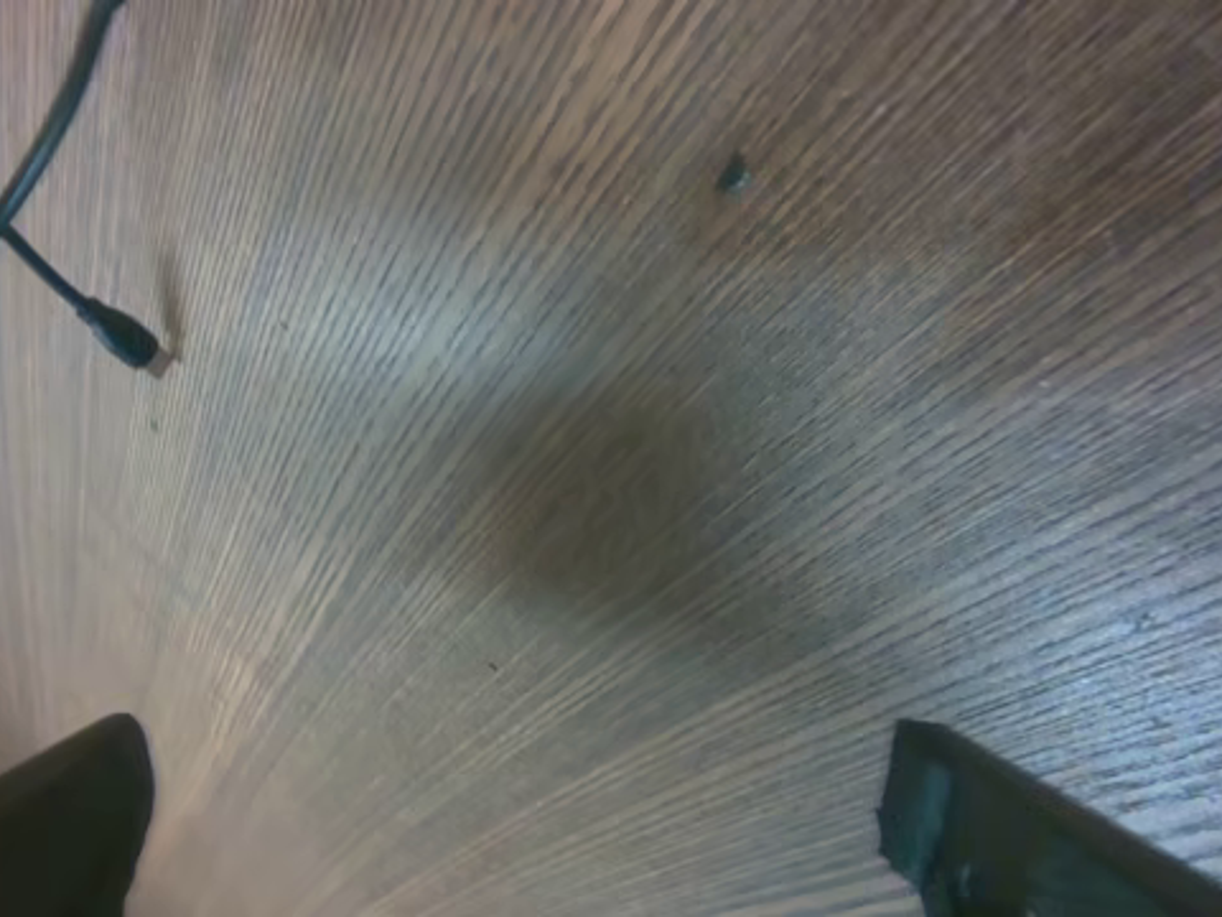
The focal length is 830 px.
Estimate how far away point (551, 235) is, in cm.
13.9
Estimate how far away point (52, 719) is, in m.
0.489
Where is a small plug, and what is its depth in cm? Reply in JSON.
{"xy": [126, 340], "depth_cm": 22.8}
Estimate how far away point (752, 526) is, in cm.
14.3
